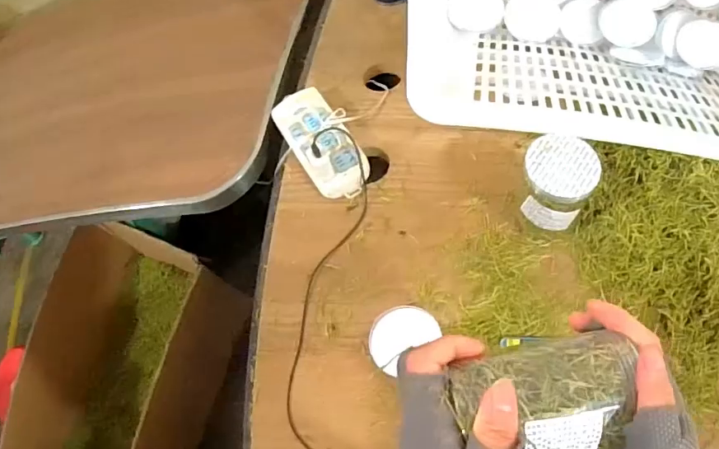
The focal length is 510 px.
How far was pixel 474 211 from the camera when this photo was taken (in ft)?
2.08

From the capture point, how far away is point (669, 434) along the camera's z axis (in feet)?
0.75

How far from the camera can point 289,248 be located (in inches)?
25.87

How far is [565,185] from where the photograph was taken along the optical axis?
0.51 metres

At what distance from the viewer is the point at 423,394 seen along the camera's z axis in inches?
10.48

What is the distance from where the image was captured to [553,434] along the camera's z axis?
251 mm

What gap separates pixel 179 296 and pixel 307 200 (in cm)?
83.0

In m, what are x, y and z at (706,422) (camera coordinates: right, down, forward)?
(0.418, 0.232, 0.476)

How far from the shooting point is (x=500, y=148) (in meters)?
0.67

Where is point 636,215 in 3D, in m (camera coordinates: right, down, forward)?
(0.331, -0.022, 0.553)

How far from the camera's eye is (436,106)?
0.57 m

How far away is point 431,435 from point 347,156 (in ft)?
1.52

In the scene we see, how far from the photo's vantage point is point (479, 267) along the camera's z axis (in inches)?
23.60

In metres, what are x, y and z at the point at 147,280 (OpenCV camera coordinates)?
(-0.637, 0.128, 1.408)
